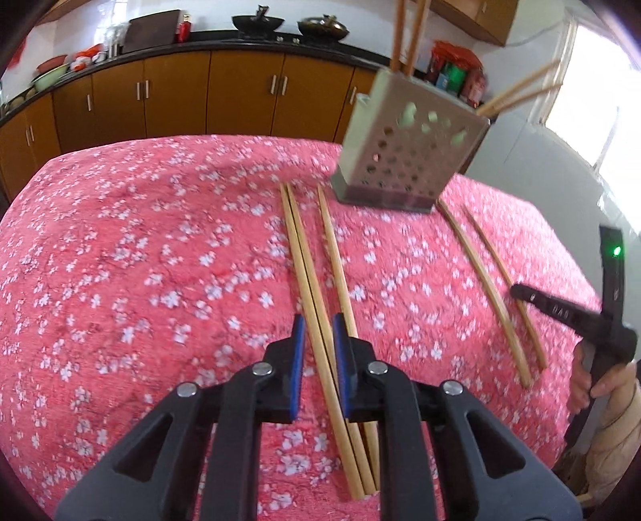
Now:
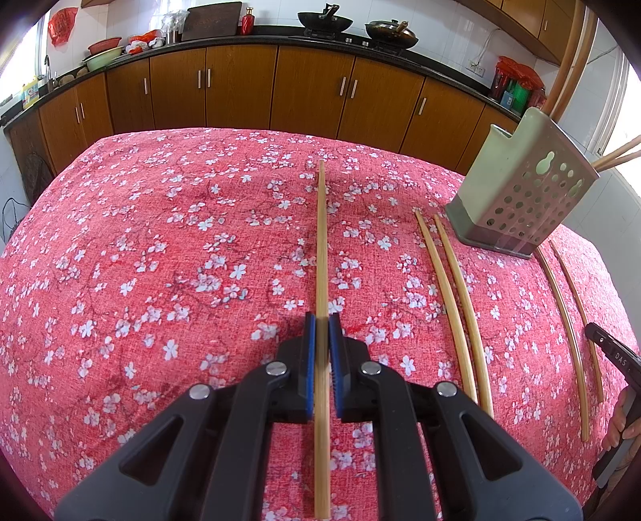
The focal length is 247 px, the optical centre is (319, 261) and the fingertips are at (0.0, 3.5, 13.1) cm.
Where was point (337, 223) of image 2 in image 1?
[218, 200]
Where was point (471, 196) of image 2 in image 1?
[345, 161]
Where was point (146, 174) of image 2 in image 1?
[85, 185]
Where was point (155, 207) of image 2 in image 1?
[90, 208]
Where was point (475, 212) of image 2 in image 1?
[347, 173]
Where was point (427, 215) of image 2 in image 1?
[308, 185]
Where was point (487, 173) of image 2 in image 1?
[355, 137]
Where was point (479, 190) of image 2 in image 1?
[350, 153]
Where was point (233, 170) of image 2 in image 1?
[147, 172]
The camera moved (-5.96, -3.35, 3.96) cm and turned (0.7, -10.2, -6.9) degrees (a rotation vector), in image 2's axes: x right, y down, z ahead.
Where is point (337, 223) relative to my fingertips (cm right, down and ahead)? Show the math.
Match in image 1: (218, 200)
Lens distortion: too large to triangulate
Estimated depth ≈ 18.2 cm
Right of the camera = (x - centre x) × depth / focal length = (337 - 319) × 18.2 / 247 = 1.3 cm
Down from the camera = (y - centre y) × depth / focal length = (223 - 261) × 18.2 / 247 = -2.8 cm
From the fingertips = (right, down, depth) - fingertips = (1.3, -2.8, 18.2) - (0.0, 3.5, 13.1) = (1.3, -6.3, 5.1) cm
Between the fingers? no
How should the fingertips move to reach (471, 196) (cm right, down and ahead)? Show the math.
Match in image 1: (345, 161)
Lens distortion: too large to triangulate
Estimated depth ≈ 19.0 cm
Right of the camera ≈ 14.0 cm
Down from the camera ≈ -6.0 cm
From the fingertips = (right, down, depth) - fingertips = (14.0, -6.0, 19.0) - (0.0, 3.5, 13.1) = (14.0, -9.5, 5.9) cm
Between the fingers? no
